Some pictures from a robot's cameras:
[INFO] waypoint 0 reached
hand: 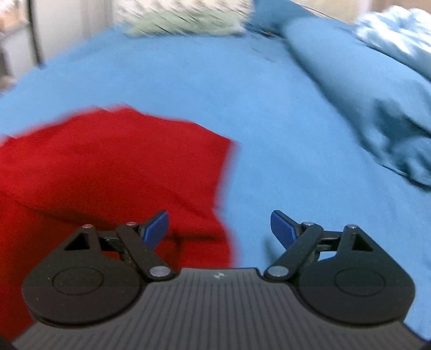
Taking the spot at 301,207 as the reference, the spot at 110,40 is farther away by 0.58 metres.
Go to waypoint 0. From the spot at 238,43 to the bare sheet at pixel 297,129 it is 0.73 metres.
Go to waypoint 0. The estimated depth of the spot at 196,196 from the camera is 0.23 metres.
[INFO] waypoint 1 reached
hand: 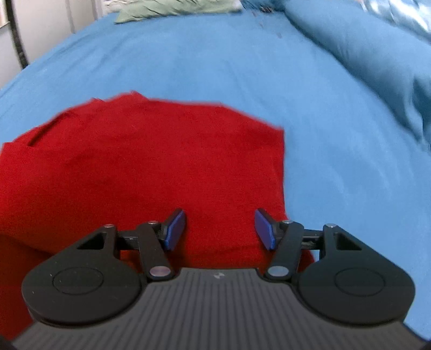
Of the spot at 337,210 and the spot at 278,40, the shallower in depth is the spot at 337,210.
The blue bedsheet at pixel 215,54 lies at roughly 0.42 metres from the camera.
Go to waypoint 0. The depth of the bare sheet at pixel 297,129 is 0.35 metres.
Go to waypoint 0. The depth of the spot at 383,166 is 0.30 metres.
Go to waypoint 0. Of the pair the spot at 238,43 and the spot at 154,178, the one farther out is the spot at 238,43.
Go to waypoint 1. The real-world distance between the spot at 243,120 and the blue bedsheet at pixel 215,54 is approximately 0.28 metres.
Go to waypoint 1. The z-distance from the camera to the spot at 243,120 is 0.24 metres.
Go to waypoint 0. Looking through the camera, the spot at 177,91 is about 0.42 metres away.
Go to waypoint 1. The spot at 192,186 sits 0.18 metres from the camera.
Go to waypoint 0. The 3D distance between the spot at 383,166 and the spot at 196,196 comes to 0.36 metres.
